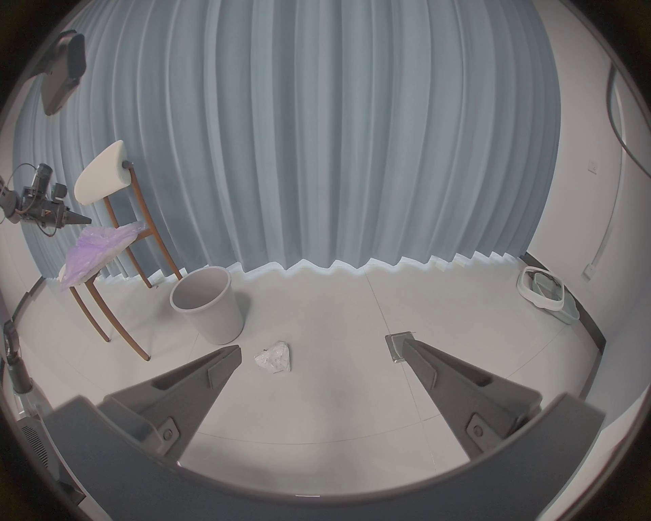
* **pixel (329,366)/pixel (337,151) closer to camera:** Pixel (329,366).
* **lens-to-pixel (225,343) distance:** 23 in.
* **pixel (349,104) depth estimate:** 21 in.
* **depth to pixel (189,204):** 25 in.
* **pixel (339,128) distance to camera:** 23 in.
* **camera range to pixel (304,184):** 29 in.
